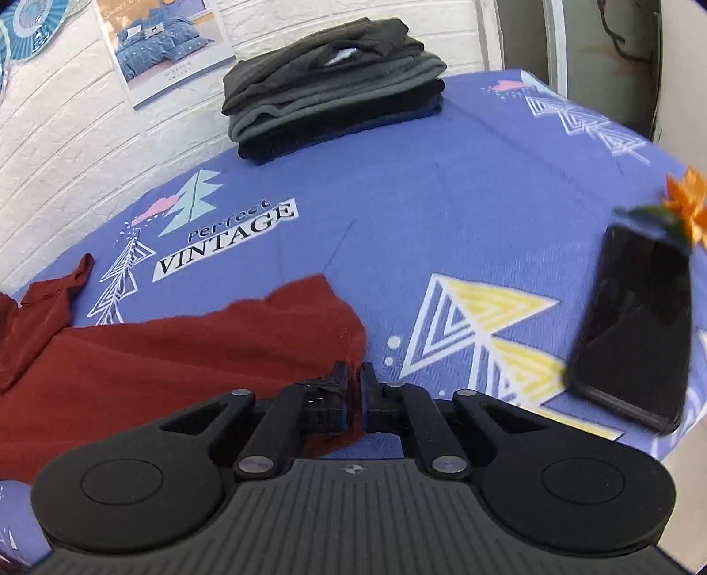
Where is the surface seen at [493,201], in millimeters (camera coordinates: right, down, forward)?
(104, -66, 233)

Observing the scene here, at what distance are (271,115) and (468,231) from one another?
27.6 cm

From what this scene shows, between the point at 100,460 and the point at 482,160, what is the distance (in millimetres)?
328

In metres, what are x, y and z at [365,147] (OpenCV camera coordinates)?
(0.009, -0.157, 0.350)

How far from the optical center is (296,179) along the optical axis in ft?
1.107

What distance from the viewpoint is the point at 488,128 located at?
32.2 cm

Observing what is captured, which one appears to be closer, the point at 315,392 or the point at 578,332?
the point at 315,392

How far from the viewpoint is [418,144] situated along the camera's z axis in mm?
329

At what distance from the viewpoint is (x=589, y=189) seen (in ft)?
0.703

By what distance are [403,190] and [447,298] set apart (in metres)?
0.129

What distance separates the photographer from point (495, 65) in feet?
1.703

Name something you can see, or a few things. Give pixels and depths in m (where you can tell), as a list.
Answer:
- blue printed sheet [398,221]: 0.243 m
- black phone [636,327]: 0.125 m
- dark red pants [177,354]
- orange flower [689,208]

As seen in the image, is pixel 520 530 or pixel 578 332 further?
pixel 578 332

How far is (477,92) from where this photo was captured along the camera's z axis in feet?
1.329

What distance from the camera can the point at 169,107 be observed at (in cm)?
44.0

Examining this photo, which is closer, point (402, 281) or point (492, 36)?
point (402, 281)

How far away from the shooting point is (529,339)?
0.147 meters

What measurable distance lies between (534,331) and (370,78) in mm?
346
